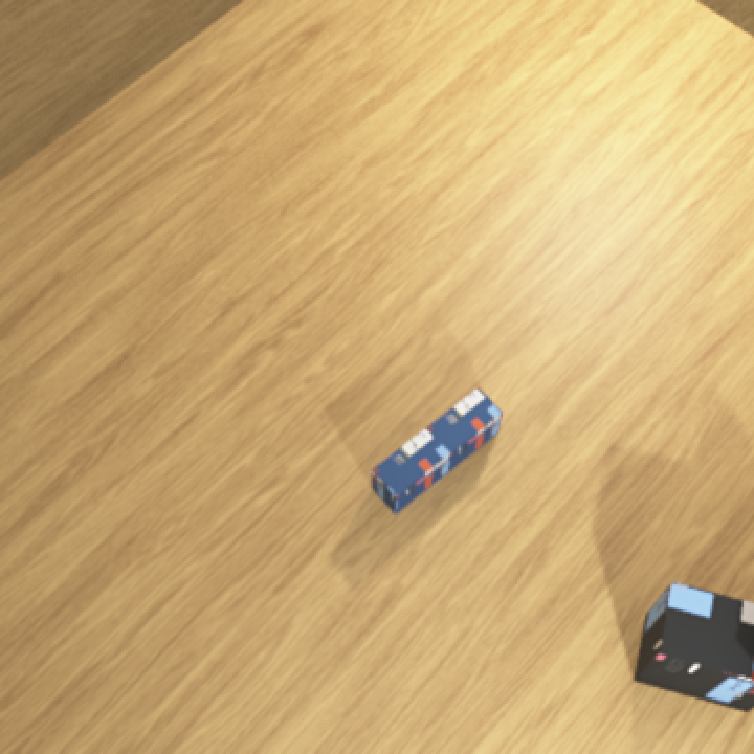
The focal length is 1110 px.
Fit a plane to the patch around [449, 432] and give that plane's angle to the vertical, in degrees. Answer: 90°
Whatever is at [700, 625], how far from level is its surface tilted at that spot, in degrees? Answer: 0°
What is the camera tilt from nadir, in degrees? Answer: 27°
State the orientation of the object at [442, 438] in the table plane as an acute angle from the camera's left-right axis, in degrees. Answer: 39°
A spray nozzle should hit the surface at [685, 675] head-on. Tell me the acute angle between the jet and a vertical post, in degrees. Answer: 90°
